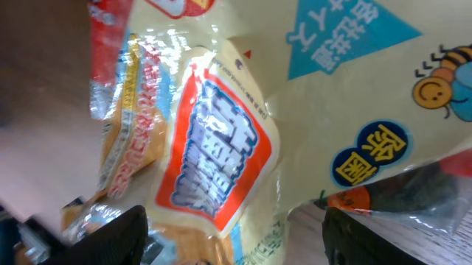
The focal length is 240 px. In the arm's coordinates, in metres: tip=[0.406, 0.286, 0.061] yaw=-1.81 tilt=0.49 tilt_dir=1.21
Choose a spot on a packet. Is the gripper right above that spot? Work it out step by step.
Packet: at (293, 121)
Where the gripper would land: (239, 211)
Offset right in the picture ≈ 0.022 m
Offset up in the picture ≈ 0.046 m
Picture right, in the arm's axes = (cos(yaw), sin(yaw)) = (cos(-1.81), sin(-1.81)) = (-0.237, -0.972)
Picture up, in the arm's axes = (-sin(yaw), cos(yaw)) = (0.972, -0.237)
Move = offset right × picture right + offset up × picture up = 0.022 × (-0.237, -0.972) + 0.046 × (0.972, -0.237) = (0.039, -0.032) m
Goal = tip + move = (0.406, 0.286) + (0.039, -0.032) = (0.445, 0.254) m
Distance to move = √(0.039² + (-0.032)²) = 0.050 m
Lined up (within 0.02 m)? 0.050 ≥ 0.02, so no
